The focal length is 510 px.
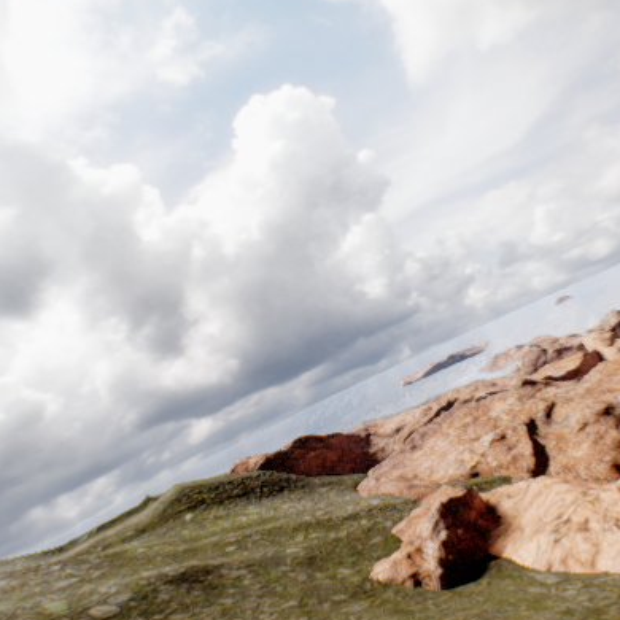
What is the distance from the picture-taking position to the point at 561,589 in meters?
21.3

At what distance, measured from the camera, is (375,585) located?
26995 millimetres

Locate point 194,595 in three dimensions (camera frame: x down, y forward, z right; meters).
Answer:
(14.77, 27.19, -5.87)

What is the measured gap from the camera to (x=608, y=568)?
22768 mm

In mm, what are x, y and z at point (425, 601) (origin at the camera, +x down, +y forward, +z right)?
(13483, 23882, 5373)

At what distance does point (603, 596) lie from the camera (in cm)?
1914

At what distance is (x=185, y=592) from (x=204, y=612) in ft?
8.87

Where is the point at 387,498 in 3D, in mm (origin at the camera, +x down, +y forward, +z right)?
(17288, 47024, 7157)

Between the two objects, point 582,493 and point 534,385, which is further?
point 534,385

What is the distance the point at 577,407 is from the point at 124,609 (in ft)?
142

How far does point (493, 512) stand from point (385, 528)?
772 centimetres

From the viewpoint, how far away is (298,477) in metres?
65.4

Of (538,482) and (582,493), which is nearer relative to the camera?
(582,493)

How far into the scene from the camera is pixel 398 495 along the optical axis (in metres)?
47.5

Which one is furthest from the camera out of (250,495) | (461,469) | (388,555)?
(250,495)

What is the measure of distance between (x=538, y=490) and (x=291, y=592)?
17237 millimetres

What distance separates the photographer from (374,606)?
24409 millimetres

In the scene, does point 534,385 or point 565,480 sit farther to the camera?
point 534,385

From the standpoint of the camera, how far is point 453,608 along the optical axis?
22002mm

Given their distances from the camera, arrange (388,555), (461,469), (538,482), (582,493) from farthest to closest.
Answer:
(461,469)
(538,482)
(388,555)
(582,493)

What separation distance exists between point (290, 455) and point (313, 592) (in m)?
51.1

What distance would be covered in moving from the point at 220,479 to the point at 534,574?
169 feet

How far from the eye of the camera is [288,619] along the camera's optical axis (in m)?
23.8
